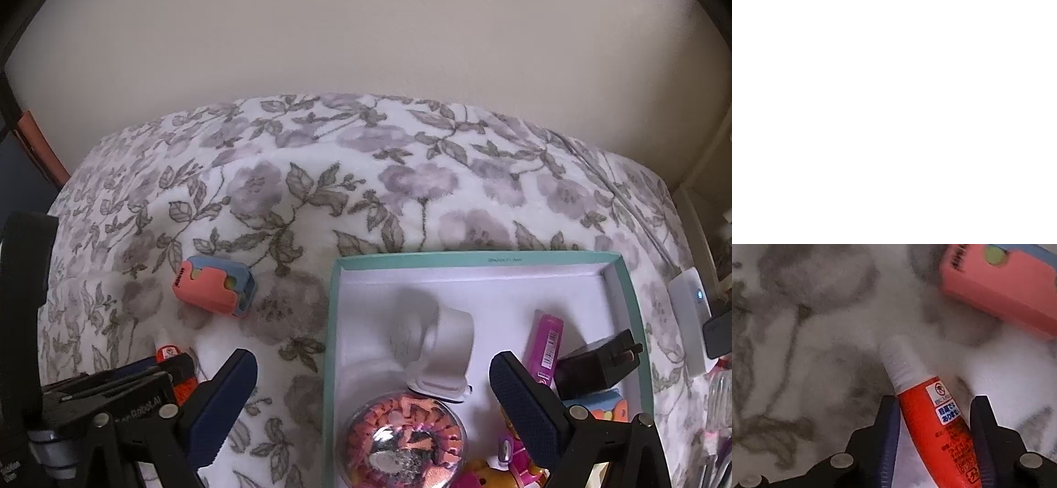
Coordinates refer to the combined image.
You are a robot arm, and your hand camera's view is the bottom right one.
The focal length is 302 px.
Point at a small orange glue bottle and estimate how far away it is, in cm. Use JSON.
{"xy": [941, 432], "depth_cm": 11.3}
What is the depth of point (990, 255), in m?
0.133
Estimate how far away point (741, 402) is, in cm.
12.9
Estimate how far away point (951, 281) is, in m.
0.131
